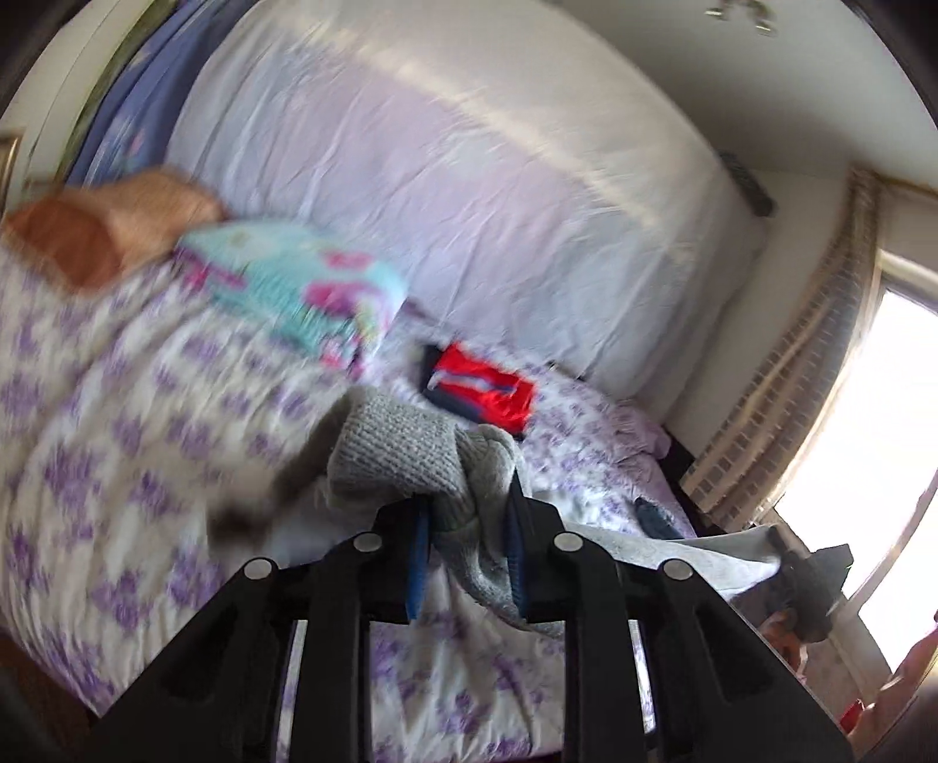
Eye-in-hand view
Q: To reach the white-draped headboard at (469,176) in this image, which way should the grey knitted pants at (399,452) go vertically?
A: up
Q: Is the grey knitted pants at (399,452) closer to the camera than the red-and-black folded garment at (481,391)? Answer closer if so, farther if not.
A: closer
Q: Along the camera's depth axis, is the white-draped headboard at (469,176) closer or farther than the grey knitted pants at (399,452)?
A: farther
